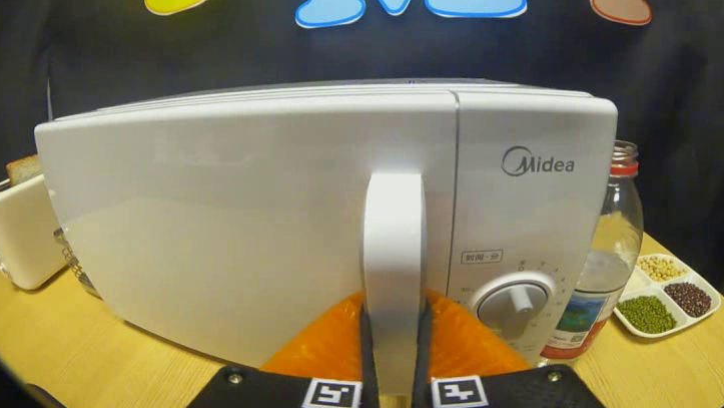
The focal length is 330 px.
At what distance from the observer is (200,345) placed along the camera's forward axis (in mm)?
206

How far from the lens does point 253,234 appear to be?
0.14m

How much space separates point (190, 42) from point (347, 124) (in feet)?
1.85

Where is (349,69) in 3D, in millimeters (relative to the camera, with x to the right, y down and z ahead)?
(-22, -226, 448)

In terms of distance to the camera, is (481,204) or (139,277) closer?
(481,204)

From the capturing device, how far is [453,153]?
10.9cm

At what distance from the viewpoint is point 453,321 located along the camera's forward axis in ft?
0.36

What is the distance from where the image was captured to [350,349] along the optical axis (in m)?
0.10

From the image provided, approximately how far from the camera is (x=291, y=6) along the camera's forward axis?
1.380 feet

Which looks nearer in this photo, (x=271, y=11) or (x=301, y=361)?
(x=301, y=361)

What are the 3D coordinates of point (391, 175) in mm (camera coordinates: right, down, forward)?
(10, -11, 115)

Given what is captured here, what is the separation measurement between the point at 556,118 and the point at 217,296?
0.19 m

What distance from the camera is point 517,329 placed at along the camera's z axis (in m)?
0.15

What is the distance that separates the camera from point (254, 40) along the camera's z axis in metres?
0.46

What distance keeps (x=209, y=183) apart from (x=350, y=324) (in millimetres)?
85

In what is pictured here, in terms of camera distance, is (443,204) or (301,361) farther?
(443,204)

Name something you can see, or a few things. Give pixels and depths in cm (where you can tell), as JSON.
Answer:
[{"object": "wooden table", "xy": [77, 362]}, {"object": "small white tray", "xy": [663, 295]}, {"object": "cream toaster", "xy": [19, 233]}, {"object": "round knob", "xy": [513, 305], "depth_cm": 13.3}, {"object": "clear bottle", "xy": [606, 251]}, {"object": "big white microwave", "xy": [268, 212], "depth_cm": 13.1}]

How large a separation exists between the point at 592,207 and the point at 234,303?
0.18 m
